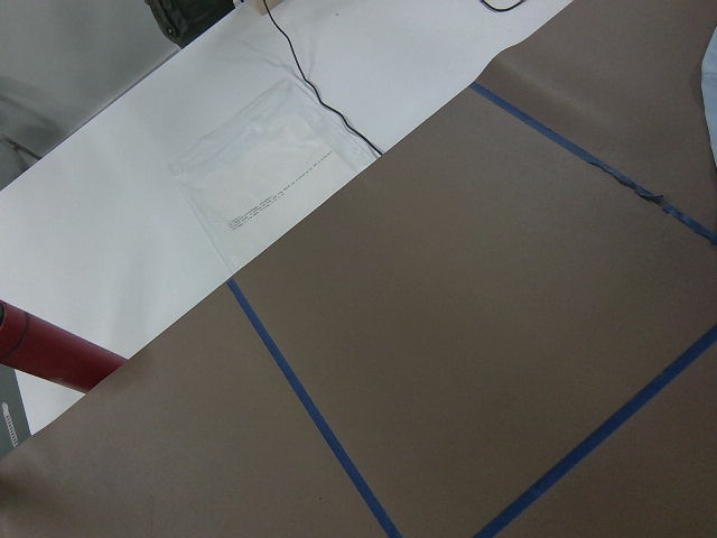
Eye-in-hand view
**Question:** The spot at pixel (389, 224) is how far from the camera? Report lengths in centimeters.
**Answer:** The depth is 61.4 centimeters.

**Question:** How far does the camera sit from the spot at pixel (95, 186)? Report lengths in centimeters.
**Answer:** 100.1 centimeters or so.

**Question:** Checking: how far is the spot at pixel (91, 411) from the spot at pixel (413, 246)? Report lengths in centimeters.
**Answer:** About 43.5 centimeters, straight-line.

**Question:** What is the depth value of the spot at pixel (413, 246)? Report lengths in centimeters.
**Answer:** Its depth is about 59.1 centimeters.

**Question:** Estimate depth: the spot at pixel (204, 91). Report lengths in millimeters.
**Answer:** Maybe 1029 millimeters.

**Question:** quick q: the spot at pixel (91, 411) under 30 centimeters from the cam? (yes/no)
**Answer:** No.

